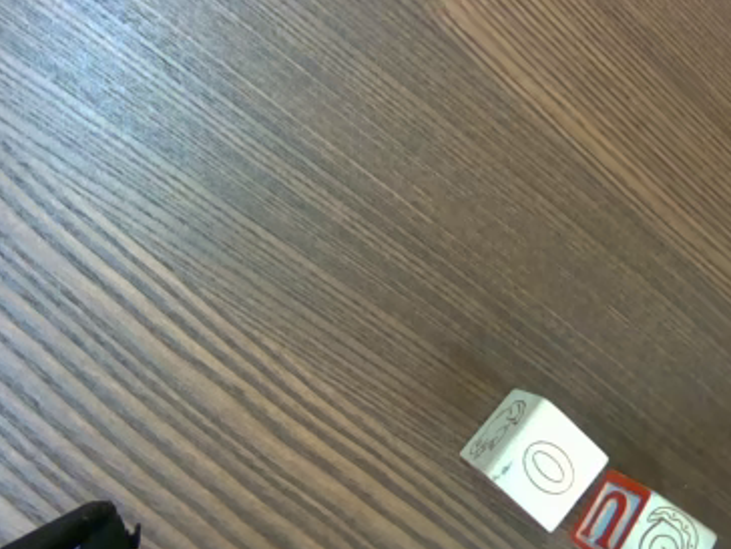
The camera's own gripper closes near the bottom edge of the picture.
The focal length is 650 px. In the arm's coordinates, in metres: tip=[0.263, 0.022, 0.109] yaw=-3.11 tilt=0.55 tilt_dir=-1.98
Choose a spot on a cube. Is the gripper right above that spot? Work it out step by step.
Cube: pixel (529, 447)
Going straight down, the gripper lands at: (349, 422)
Gap right in the picture: about 0.051 m
Gap up in the picture: about -0.005 m
Picture right, in the arm's axes = (cos(yaw), sin(yaw)) = (cos(-3.11), sin(-3.11)) = (-1.000, -0.032)
Picture up, in the arm's axes = (-sin(yaw), cos(yaw)) = (0.032, -1.000)
Move = gap right * picture right + gap up * picture up = 0.051 * (-1.000, -0.032) + (-0.005) * (0.032, -1.000) = (-0.051, 0.003) m
Goal = tip + move = (0.263, 0.022) + (-0.051, 0.003) = (0.212, 0.025) m
Length of the move = sqrt((-0.051)^2 + 0.003^2) = 0.051 m
Lined up (within 0.02 m)? 0.051 >= 0.02, so no
